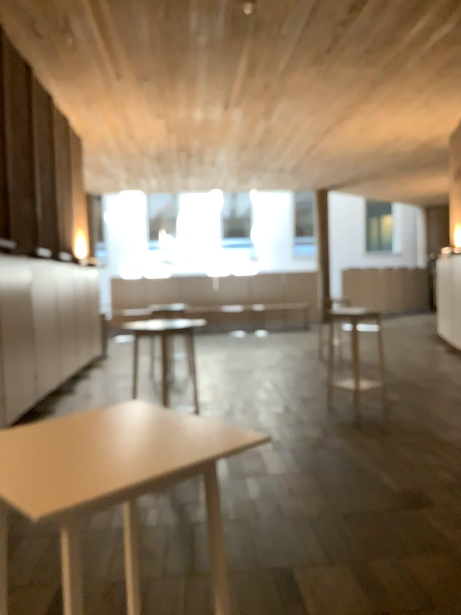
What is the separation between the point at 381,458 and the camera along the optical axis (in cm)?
436

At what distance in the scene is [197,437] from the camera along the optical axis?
1.27 m

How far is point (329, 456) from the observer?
174 inches

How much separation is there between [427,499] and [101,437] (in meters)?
3.02

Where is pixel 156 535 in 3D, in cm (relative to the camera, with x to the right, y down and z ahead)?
(-45, 143, 315)

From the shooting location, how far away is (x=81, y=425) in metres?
1.38

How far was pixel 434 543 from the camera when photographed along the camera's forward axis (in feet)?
9.86

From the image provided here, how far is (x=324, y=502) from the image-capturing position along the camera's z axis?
358 centimetres

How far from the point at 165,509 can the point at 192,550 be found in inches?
21.8

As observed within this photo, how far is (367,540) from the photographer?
10.0 feet

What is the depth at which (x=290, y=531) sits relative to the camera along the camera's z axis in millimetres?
3195

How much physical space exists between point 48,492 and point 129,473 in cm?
16

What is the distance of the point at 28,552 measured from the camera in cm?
304

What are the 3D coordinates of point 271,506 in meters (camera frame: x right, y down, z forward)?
(0.28, 1.40, 3.53)

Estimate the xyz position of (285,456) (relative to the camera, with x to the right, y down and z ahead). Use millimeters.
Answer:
(480, 1330, 4438)
